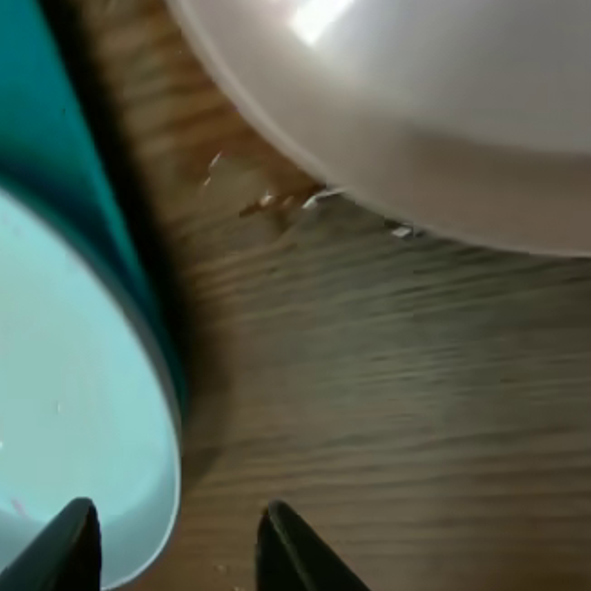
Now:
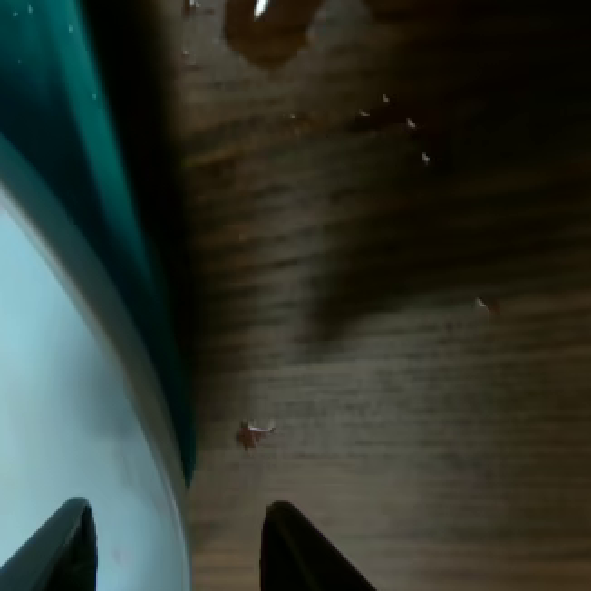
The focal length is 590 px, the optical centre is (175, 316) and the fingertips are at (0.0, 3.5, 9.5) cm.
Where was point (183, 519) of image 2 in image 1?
[179, 451]
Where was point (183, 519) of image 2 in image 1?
[179, 451]
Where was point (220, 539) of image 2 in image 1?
[218, 468]
